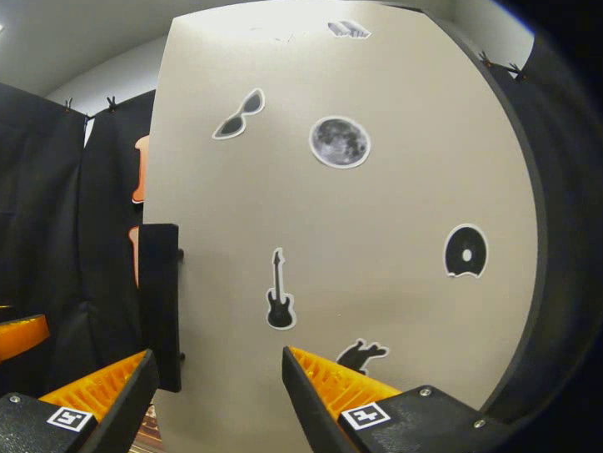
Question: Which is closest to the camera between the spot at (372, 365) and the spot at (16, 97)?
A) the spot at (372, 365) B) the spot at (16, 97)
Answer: A) the spot at (372, 365)

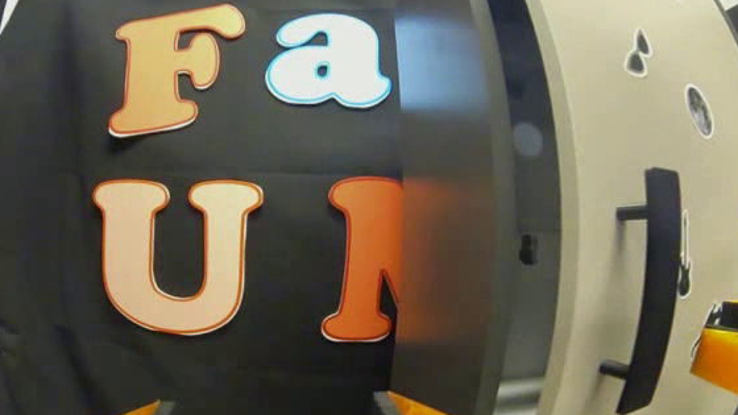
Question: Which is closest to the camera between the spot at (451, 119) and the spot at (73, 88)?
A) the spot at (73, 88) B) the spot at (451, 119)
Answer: B) the spot at (451, 119)

